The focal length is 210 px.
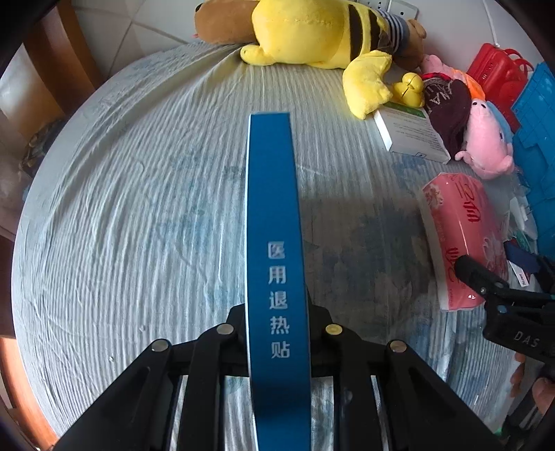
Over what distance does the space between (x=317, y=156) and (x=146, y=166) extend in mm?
188

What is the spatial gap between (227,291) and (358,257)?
0.110m

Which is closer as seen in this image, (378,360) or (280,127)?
(378,360)

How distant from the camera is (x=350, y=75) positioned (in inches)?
8.34

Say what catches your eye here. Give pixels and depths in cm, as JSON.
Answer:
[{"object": "blue box", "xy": [273, 215], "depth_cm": 7.5}]

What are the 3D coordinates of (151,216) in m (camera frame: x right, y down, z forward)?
(-0.121, -0.017, 0.179)

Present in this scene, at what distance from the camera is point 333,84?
25.3cm

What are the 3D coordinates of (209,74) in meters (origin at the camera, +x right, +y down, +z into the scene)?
(-0.104, -0.248, 0.251)

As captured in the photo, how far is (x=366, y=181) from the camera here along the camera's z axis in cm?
19.4

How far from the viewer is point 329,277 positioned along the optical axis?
163mm

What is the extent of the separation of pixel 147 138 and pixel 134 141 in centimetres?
2.4

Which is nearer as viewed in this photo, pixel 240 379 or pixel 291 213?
pixel 291 213

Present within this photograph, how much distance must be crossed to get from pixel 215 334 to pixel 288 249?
44mm

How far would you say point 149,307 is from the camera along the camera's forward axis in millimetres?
151

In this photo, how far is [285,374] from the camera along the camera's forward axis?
5.9 cm

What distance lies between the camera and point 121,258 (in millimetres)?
165

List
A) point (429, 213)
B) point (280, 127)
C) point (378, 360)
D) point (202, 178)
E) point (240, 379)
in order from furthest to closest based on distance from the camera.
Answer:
point (202, 178)
point (429, 213)
point (240, 379)
point (280, 127)
point (378, 360)

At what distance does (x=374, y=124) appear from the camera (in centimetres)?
22.5
